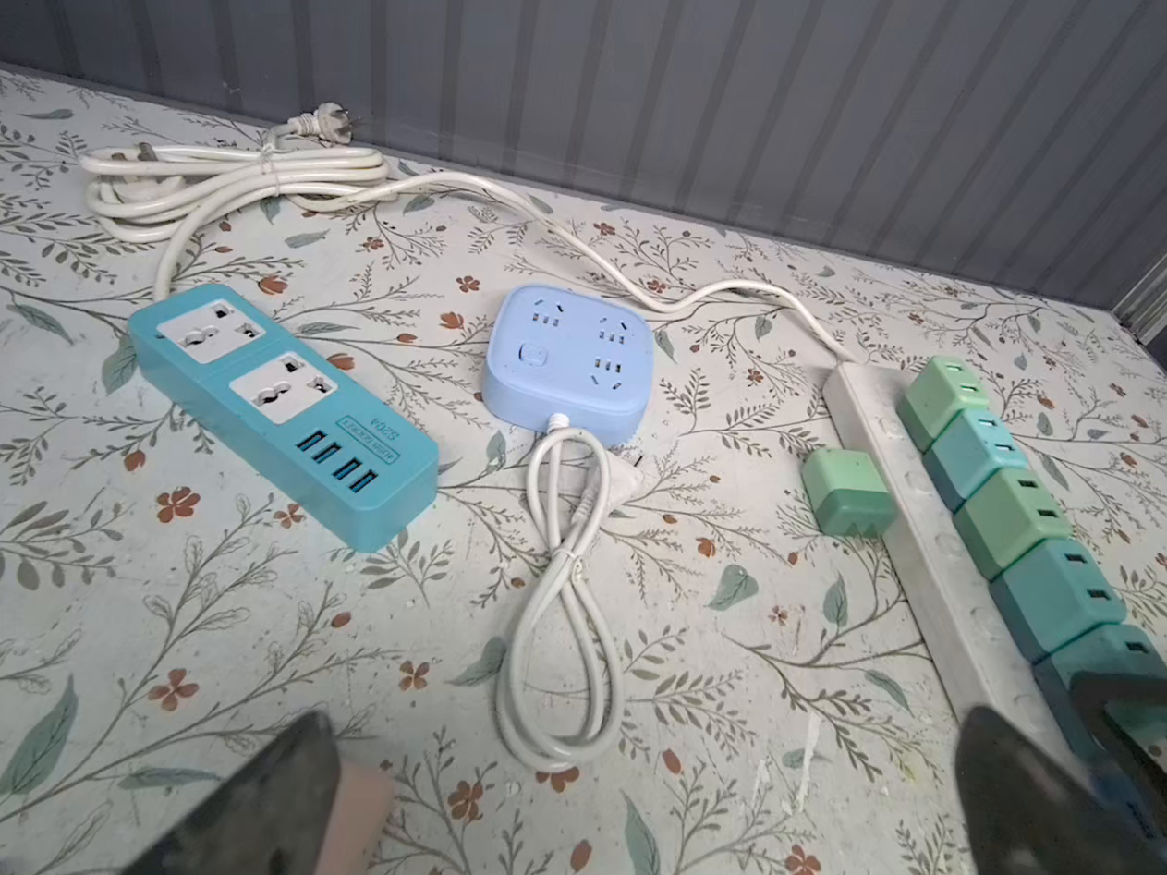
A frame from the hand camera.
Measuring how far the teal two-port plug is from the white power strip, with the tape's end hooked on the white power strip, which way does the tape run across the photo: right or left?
left
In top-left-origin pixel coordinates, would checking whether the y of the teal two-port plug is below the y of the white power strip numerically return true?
yes
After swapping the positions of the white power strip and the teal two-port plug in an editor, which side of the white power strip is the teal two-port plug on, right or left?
right
